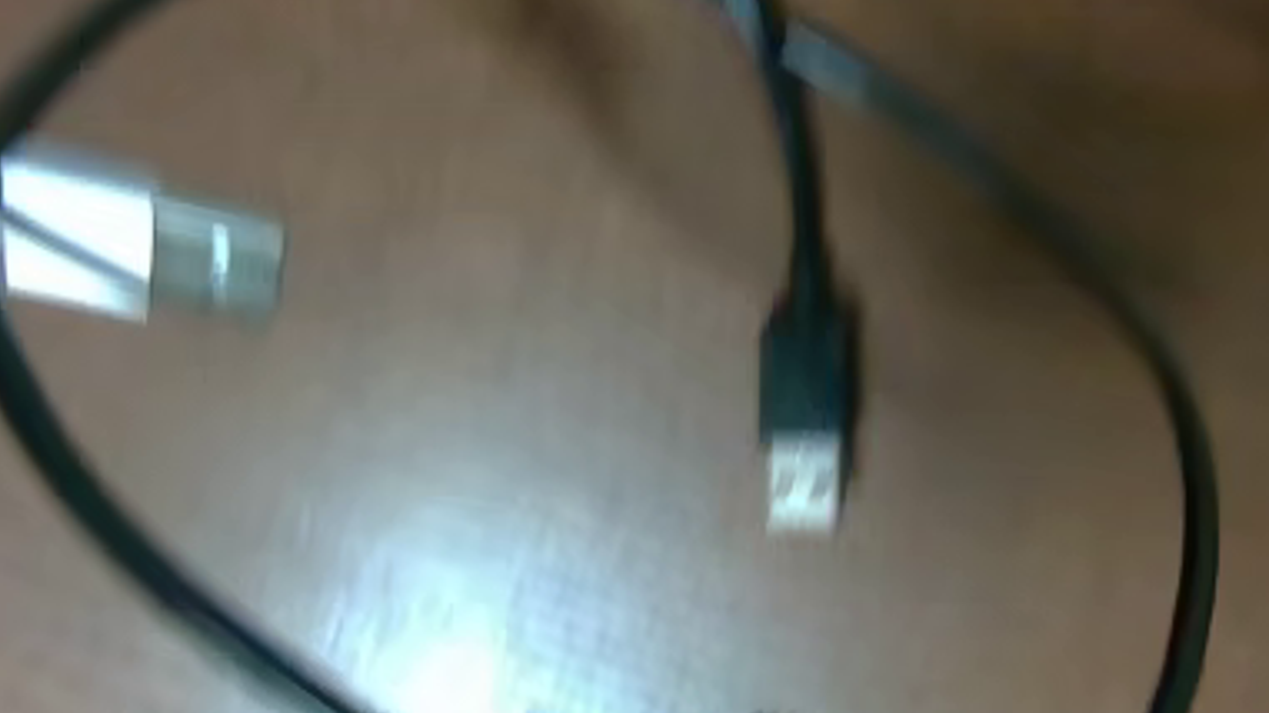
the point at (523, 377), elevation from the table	0 inches
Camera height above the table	7 inches
